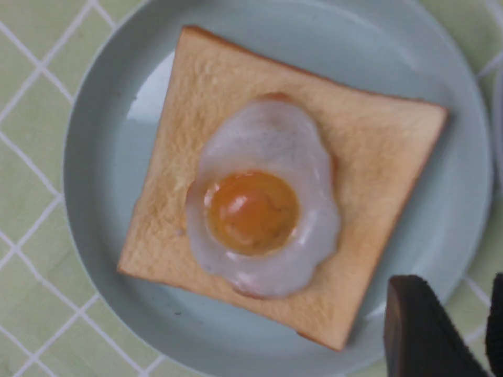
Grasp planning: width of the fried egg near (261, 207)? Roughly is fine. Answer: Roughly 6 centimetres
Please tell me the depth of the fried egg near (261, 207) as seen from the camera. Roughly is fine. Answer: Roughly 19 centimetres
